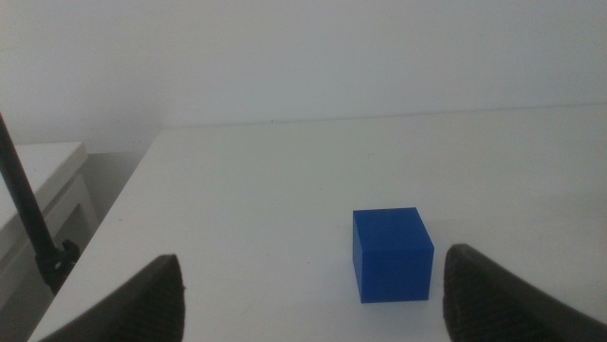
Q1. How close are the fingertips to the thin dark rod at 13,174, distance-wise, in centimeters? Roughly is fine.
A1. 38

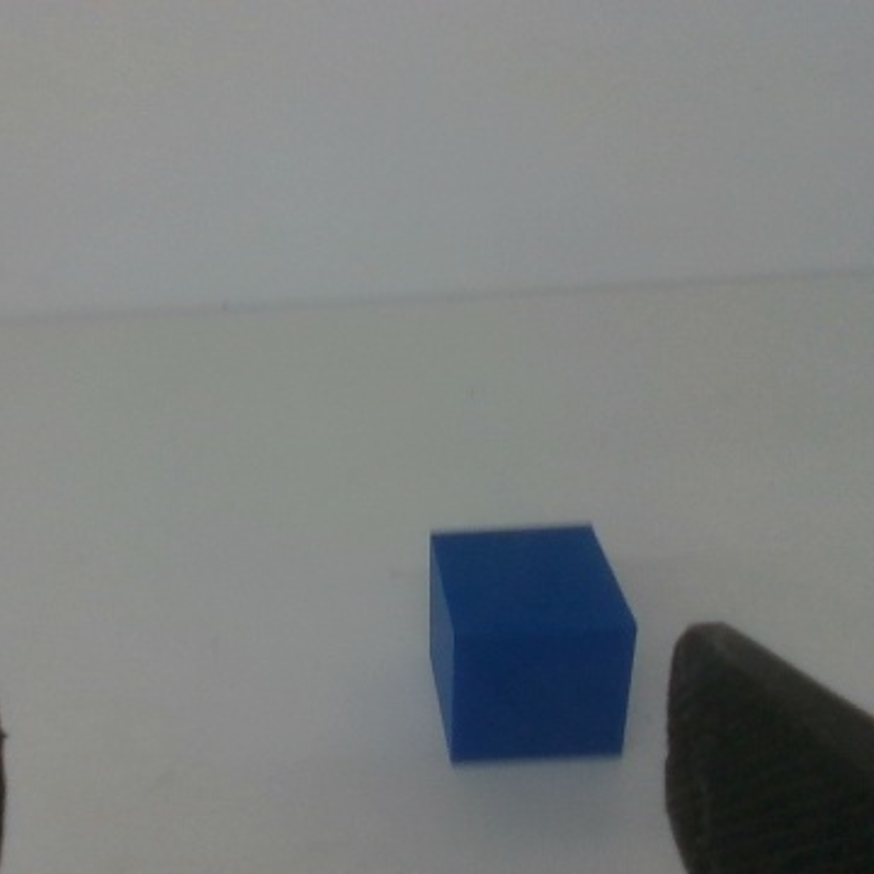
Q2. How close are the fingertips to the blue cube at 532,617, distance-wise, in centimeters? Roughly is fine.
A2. 19

